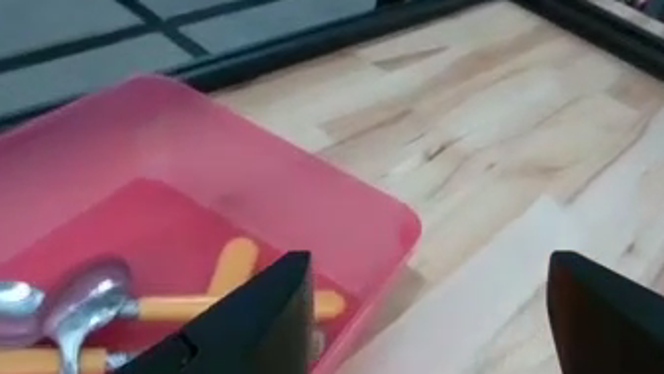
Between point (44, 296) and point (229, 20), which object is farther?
point (229, 20)

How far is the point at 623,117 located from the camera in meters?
0.599

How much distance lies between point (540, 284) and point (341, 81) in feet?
0.782

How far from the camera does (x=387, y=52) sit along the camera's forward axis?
594 mm

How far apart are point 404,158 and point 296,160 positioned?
6.07 inches

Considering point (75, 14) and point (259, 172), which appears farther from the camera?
point (75, 14)

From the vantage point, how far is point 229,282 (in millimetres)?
329

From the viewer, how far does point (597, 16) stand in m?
0.754

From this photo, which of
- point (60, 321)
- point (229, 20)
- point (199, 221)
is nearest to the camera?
point (60, 321)

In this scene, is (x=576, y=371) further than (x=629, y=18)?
No

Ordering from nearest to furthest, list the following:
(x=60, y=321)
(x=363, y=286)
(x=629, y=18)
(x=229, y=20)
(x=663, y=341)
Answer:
(x=663, y=341) < (x=60, y=321) < (x=363, y=286) < (x=629, y=18) < (x=229, y=20)

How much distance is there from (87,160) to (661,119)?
52.8 centimetres

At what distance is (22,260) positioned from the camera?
1.092 ft

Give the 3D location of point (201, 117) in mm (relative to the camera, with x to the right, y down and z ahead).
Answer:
(-69, -37, 344)

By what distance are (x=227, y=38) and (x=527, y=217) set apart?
194.2 centimetres

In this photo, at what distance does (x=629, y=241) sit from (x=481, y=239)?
4.76 inches

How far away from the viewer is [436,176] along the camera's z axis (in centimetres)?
46.3

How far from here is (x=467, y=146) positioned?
502 millimetres

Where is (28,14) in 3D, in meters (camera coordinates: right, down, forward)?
(-0.957, -0.547, 2.060)

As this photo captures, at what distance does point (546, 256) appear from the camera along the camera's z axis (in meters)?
0.418

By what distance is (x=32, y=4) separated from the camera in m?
2.109

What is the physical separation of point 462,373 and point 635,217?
22.9 cm

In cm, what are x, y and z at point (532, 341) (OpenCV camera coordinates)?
(11.5, 8.8, 36.0)
